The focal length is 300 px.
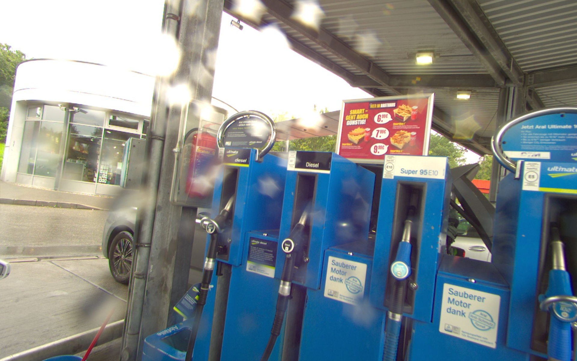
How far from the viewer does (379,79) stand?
4.52 feet

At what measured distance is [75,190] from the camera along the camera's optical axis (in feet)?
42.4

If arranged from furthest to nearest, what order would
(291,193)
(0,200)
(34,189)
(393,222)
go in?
(34,189), (0,200), (393,222), (291,193)

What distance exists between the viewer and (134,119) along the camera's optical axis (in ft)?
45.2

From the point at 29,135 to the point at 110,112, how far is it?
4695 mm

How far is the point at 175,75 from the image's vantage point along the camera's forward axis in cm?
201

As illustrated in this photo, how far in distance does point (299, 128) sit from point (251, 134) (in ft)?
44.0

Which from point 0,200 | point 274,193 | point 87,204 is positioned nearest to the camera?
point 274,193

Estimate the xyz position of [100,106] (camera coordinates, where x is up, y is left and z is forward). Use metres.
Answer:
(3.38, 8.07, 12.67)

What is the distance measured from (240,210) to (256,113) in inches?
58.8

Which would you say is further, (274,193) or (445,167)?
(274,193)

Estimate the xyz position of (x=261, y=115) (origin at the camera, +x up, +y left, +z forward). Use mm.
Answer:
(338, 137, 1421)

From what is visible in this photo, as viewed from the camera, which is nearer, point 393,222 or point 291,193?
point 291,193

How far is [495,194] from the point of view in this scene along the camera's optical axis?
1.30 metres

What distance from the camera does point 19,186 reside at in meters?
12.6

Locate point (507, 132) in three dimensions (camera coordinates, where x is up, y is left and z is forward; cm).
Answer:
(131, -533, 726)

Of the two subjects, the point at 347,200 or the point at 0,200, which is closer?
the point at 347,200

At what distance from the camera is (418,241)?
2.21 metres

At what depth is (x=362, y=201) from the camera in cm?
143

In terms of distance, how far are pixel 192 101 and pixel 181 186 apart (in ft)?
1.89

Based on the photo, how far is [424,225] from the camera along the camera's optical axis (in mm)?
2146

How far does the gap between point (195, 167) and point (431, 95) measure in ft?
4.20

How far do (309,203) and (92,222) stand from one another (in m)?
8.09
